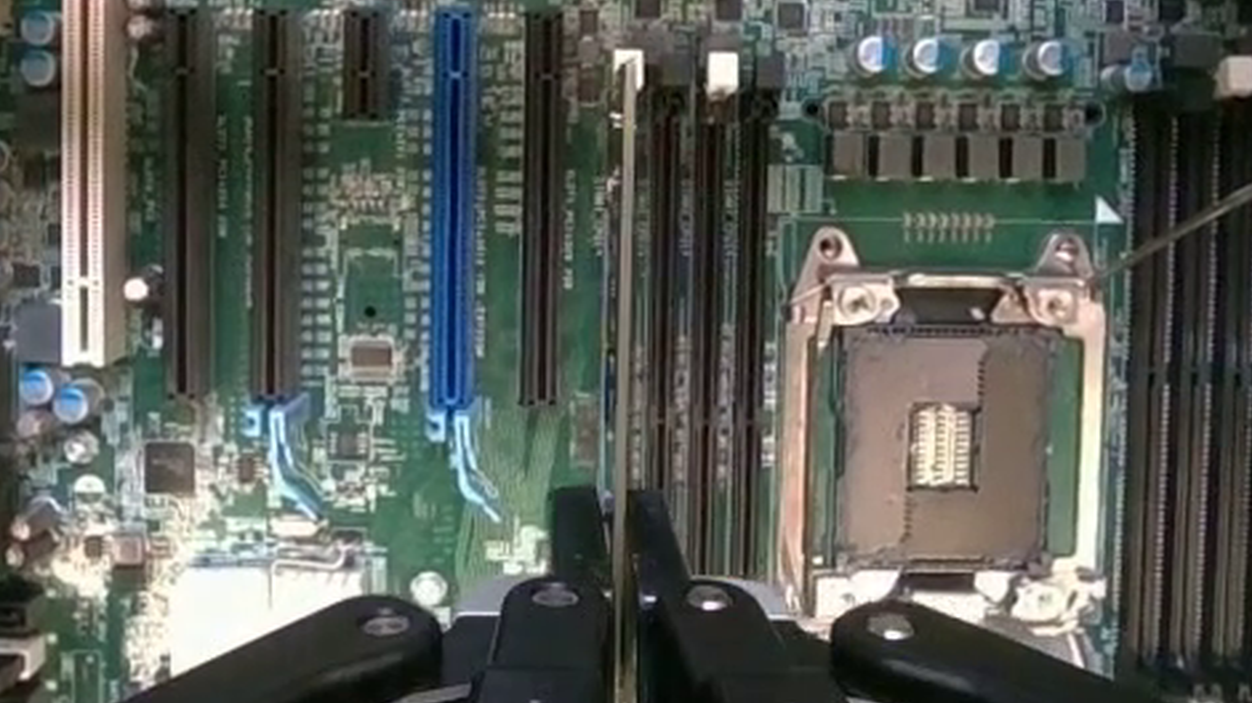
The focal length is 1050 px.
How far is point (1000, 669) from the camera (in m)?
0.094
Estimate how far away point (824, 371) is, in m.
0.246
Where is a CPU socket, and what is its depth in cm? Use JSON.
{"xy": [952, 419], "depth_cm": 24.6}
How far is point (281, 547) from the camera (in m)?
0.249
